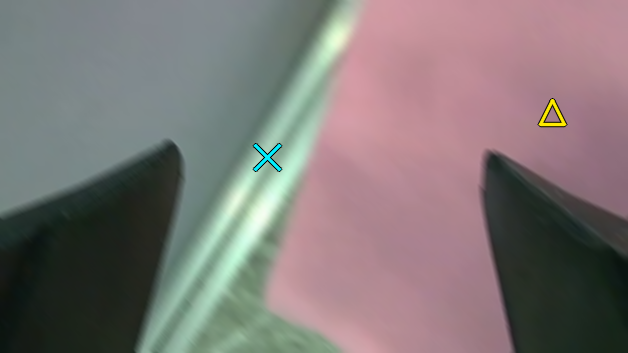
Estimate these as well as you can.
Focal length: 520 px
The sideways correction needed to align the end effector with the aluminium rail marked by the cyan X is 50 mm left.
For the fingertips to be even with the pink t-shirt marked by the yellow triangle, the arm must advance 69 mm.
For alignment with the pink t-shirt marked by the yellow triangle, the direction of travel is right.
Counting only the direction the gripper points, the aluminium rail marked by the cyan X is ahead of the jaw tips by 104 mm.
